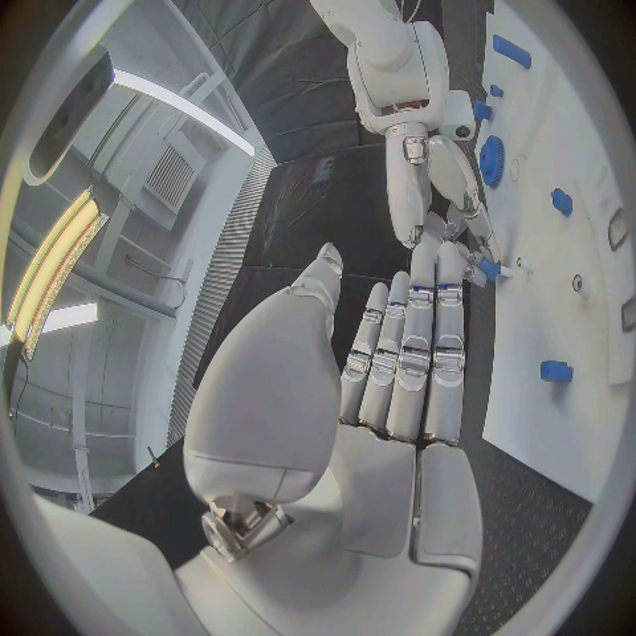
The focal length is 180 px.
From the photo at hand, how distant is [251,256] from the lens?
1056 mm

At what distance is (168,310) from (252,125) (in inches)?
81.74

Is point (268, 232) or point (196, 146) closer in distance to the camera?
point (268, 232)

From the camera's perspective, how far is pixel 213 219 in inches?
53.55

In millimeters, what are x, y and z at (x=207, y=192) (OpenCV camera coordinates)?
(-1234, -1106, 1533)

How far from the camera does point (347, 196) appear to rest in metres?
0.88

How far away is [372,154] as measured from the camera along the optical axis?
35.51 inches

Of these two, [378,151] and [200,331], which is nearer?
[378,151]

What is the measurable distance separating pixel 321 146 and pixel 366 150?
1.063 ft

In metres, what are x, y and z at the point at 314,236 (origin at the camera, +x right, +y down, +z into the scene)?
(-0.033, -0.350, 0.901)

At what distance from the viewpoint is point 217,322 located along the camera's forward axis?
103.4 centimetres

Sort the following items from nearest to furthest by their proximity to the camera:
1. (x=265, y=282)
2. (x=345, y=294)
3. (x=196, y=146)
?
1. (x=345, y=294)
2. (x=265, y=282)
3. (x=196, y=146)

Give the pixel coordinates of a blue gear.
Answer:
(492, 159)

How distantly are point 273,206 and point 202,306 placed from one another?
77.4cm

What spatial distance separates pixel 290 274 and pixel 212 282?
2.267 ft

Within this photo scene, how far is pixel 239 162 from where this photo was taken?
1484 millimetres

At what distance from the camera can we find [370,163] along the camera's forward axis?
0.89 meters

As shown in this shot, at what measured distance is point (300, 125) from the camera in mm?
944
